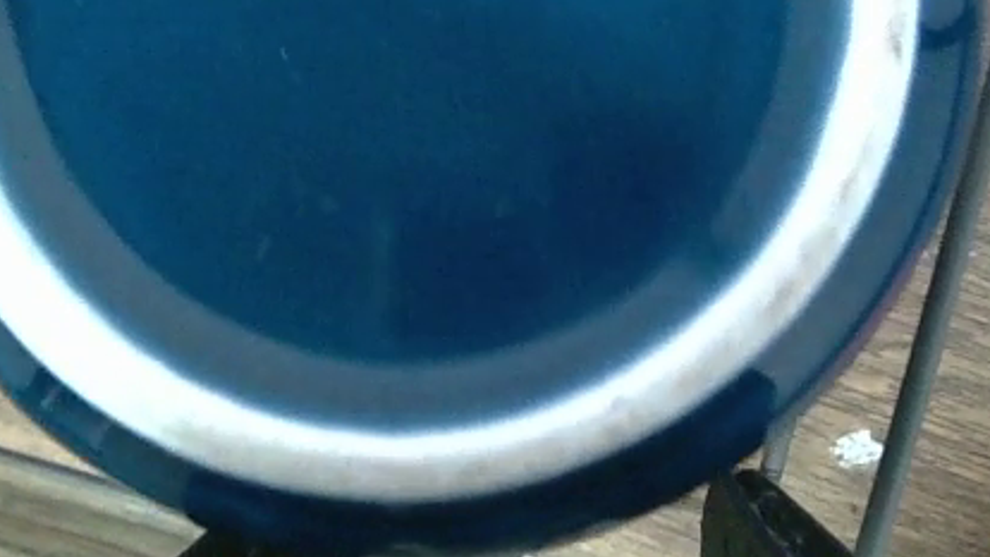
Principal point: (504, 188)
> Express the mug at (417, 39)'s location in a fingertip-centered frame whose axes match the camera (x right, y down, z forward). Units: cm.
-0.8, -4.5, -2.8
